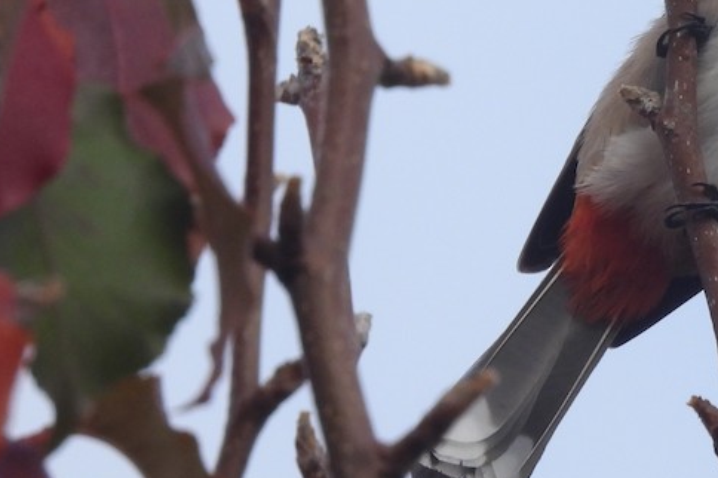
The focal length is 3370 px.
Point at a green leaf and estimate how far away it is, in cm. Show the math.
Location: (98, 257)
Edge pixels: (70, 425), (109, 89)
Apparent size = √((109 - 70)² + (425 - 89)²) = 338 px
Real size ≈ 7.3 cm
Depth = focal length × real size / apparent size = 3370 × 7.3 / 338 = 72.8 cm
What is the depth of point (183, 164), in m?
0.757
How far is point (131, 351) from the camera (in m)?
0.731
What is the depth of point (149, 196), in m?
0.740
